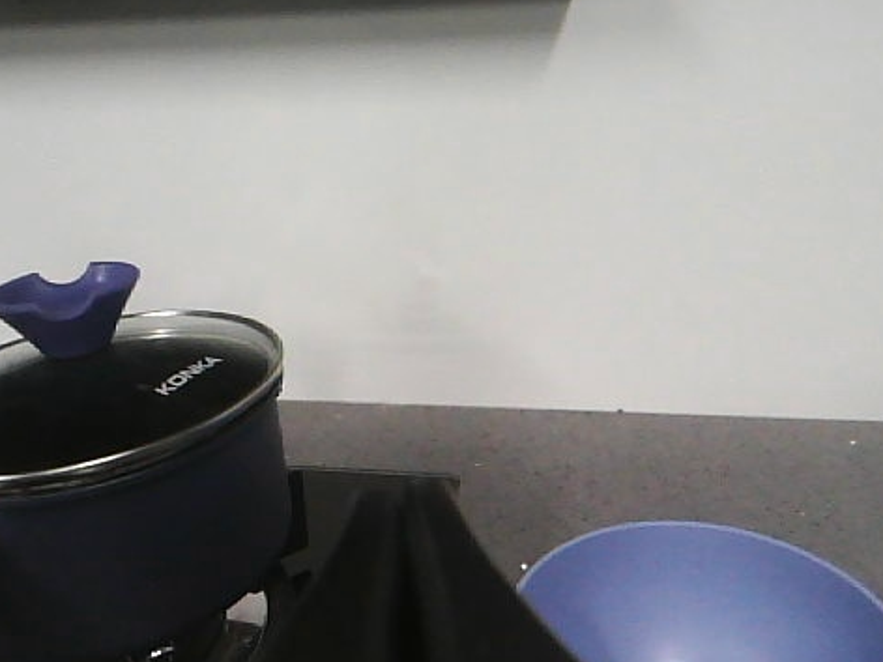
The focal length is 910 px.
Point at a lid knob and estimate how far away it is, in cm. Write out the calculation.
Pixel: (70, 320)
Edge pixels: (61, 283), (74, 357)
Span in pixels = √((74 − 61)² + (357 − 283)²) = 75 px
Real span ≈ 3.2 cm
Depth = focal length × real span / span in pixels = 910 × 3.2 / 75 = 38.8 cm
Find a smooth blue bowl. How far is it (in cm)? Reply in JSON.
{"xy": [743, 644], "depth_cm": 41.4}
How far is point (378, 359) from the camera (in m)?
0.683
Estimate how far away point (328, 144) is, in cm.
62.5
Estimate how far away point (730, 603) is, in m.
0.418
